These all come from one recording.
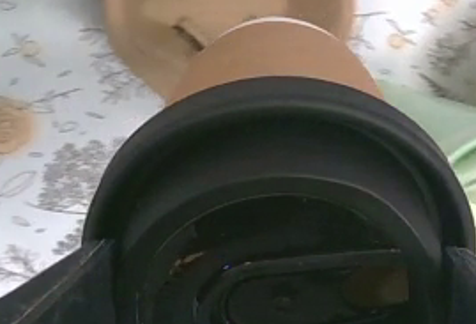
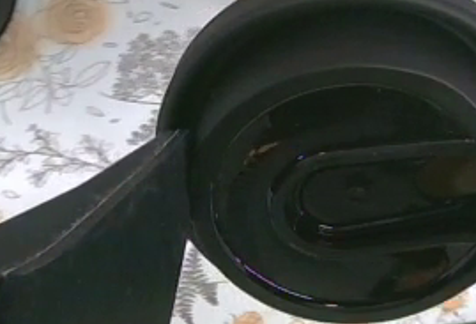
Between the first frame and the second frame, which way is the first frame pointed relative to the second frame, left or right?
right
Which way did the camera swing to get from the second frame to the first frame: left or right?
right
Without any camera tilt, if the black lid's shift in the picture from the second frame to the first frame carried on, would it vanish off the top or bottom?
bottom
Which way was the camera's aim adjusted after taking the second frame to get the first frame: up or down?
up
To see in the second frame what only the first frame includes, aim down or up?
up
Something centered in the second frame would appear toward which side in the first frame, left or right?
left
